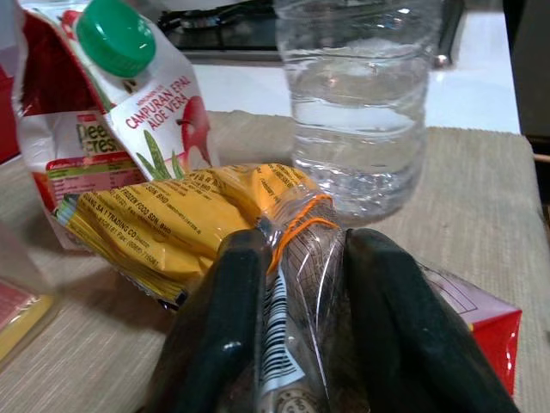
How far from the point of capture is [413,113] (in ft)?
0.464

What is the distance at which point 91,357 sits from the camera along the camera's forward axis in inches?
4.83

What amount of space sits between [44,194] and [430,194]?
180 mm

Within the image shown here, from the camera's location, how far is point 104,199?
0.381 feet

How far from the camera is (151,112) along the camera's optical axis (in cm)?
14.3

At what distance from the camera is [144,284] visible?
0.119 metres

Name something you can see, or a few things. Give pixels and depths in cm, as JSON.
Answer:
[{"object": "yellow packet", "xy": [172, 215], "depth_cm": 11.4}, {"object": "green-capped drink pouch", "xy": [112, 103], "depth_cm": 13.0}]

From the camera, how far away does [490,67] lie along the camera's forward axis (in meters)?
0.283

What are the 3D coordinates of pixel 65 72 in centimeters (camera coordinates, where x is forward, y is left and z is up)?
(12.8, 7.9, 5.0)

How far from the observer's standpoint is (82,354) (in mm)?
124

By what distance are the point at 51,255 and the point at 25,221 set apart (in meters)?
0.040

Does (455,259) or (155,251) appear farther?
(455,259)

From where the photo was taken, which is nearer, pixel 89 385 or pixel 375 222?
pixel 89 385

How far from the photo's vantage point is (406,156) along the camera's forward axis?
0.153 m

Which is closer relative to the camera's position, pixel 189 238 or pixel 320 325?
pixel 320 325

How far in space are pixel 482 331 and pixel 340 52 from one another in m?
0.097

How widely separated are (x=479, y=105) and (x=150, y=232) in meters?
0.238

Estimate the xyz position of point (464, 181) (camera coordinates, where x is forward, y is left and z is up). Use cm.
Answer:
(18.3, -9.9, 1.4)
